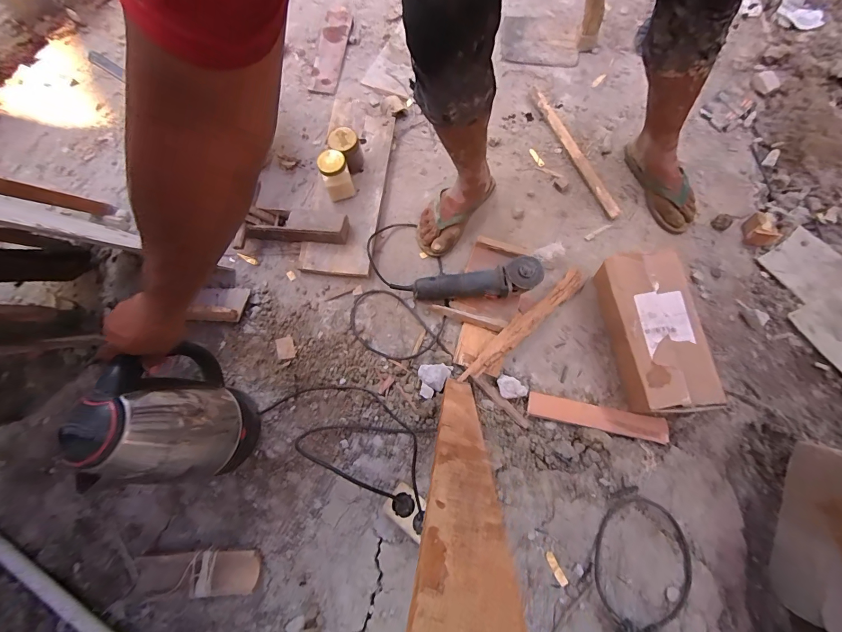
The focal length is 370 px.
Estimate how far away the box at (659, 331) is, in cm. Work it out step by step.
Edge pixels: (628, 252), (678, 412)
True size ≈ 34.9 cm
Size in the image = √((678 - 628)² + (412 - 252)²) = 168 px
Distance = focal length × true size / size in the image = 370 × 34.9 / 168 = 76.9 cm
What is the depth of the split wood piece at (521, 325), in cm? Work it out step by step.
Edge pixels: (460, 381), (581, 272)
True size ≈ 36.3 cm
Size in the image = √((581 - 460)² + (381 - 272)²) = 163 px
Distance = focal length × true size / size in the image = 370 × 36.3 / 163 = 82.4 cm
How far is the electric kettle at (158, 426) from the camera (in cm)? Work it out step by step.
Edge pixels: (57, 432), (260, 432)
True size ≈ 30.5 cm
Size in the image = 260 - 57 = 203 px
Distance = focal length × true size / size in the image = 370 × 30.5 / 203 = 55.6 cm
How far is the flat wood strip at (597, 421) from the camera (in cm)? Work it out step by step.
Edge pixels: (528, 403), (669, 432)
True size ≈ 31.1 cm
Size in the image = √((669 - 528)² + (432 - 403)²) = 144 px
Distance = focal length × true size / size in the image = 370 × 31.1 / 144 = 79.9 cm
